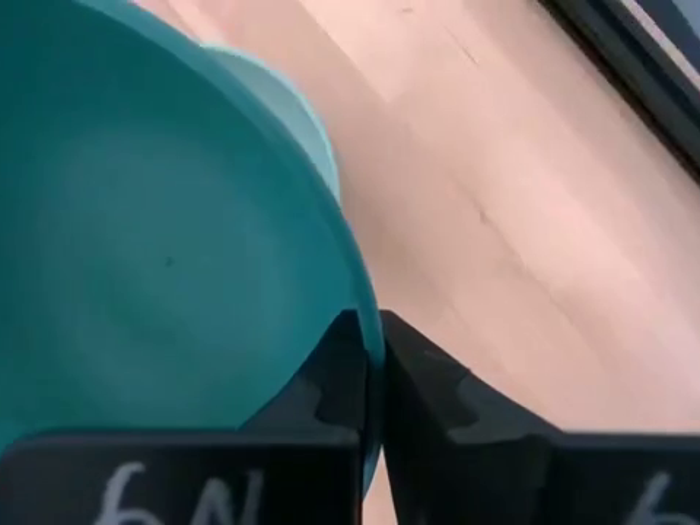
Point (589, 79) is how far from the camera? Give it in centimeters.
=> 27.7cm.
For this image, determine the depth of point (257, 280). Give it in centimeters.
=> 13.0cm.
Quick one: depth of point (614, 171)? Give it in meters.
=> 0.281m.
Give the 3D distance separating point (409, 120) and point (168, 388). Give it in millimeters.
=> 209mm.
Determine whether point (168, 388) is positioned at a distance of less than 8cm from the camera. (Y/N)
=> N.
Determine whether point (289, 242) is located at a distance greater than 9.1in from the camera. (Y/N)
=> N.
